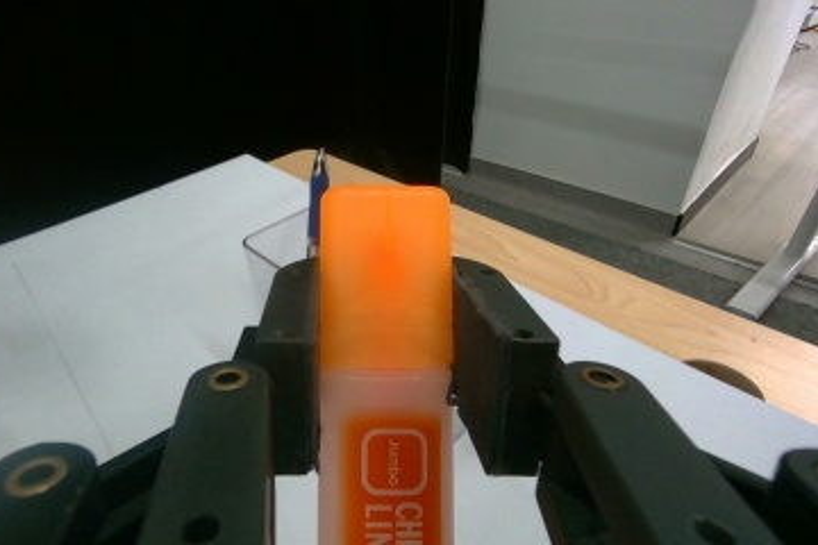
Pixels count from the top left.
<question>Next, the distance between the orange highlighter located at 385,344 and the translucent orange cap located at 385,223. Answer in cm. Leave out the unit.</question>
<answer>2.3</answer>
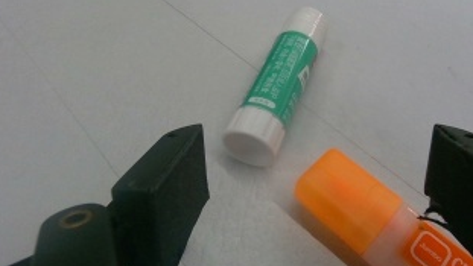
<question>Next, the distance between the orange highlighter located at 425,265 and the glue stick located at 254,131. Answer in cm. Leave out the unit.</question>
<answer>8.0</answer>
